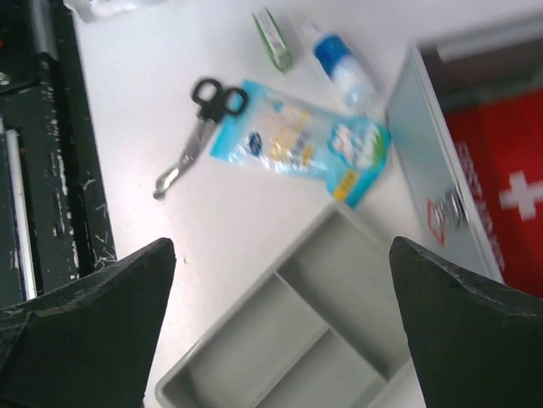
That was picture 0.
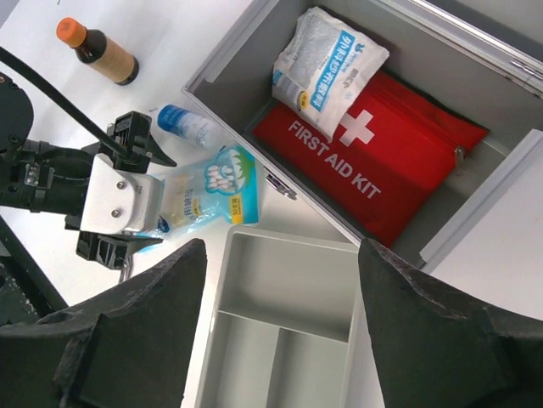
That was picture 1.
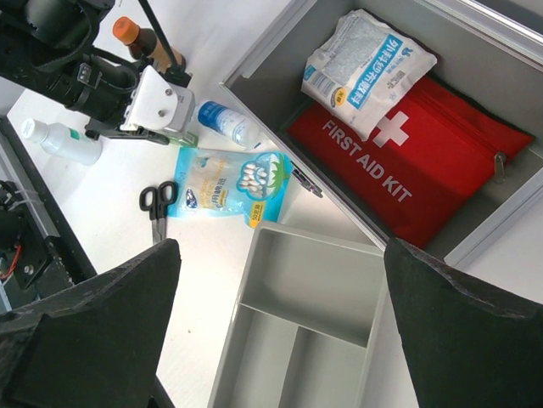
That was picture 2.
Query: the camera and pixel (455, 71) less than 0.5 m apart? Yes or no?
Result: Yes
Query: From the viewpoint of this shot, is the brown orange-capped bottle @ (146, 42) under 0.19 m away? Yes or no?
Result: No
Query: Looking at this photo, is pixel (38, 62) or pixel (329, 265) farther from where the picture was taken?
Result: Pixel (329, 265) is farther.
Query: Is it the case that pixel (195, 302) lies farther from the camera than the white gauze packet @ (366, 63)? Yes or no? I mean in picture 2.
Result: Yes
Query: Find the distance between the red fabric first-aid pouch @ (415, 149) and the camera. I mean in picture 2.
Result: Looks like 0.317 m.
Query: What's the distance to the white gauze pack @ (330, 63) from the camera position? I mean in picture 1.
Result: 0.336 m.
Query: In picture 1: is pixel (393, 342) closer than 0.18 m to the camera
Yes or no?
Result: Yes
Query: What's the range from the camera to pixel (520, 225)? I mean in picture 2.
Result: Pixel (520, 225) sits about 0.305 m away.
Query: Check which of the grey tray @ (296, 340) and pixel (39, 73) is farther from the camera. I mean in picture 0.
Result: I'd go with pixel (39, 73).
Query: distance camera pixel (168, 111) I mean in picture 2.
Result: Roughly 0.319 m from the viewpoint.
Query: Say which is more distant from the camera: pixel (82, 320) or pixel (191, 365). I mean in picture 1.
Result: Pixel (191, 365), it's more distant.
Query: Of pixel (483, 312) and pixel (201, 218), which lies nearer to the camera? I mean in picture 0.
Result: Pixel (483, 312), I think.
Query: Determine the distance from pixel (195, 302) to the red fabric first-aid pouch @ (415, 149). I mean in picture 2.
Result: Approximately 0.297 m.
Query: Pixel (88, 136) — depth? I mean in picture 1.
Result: It's roughly 0.513 m from the lens.
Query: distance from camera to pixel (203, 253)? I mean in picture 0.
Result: The depth is 0.368 m.
